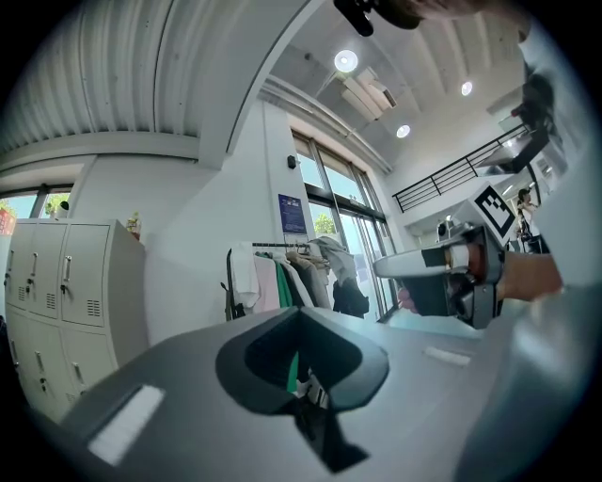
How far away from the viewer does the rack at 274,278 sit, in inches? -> 26.6 inches
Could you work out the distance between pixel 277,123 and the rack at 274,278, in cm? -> 274.5 centimetres
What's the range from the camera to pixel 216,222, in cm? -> 102.0 centimetres
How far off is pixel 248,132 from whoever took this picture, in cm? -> 164.3 centimetres
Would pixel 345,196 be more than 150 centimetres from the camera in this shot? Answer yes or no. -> Yes
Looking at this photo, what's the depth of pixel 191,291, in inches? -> 29.7 inches
